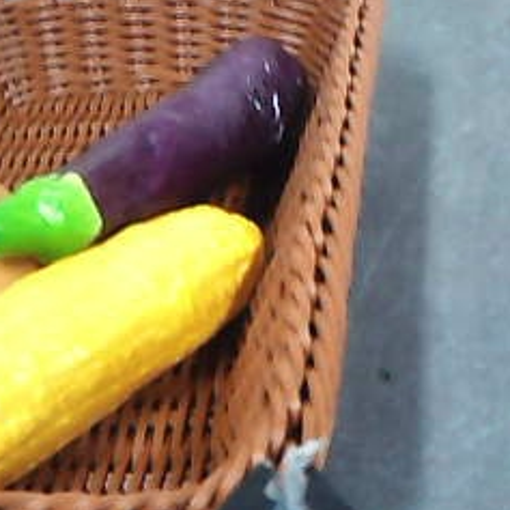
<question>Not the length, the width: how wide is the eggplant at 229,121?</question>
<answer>Approximately 2.8 cm.</answer>
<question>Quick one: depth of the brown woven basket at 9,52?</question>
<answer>Approximately 40.0 cm.</answer>
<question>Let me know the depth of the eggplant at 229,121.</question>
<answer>Approximately 30.4 cm.</answer>
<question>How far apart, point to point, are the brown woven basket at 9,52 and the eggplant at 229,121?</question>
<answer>Approximately 14.3 cm.</answer>
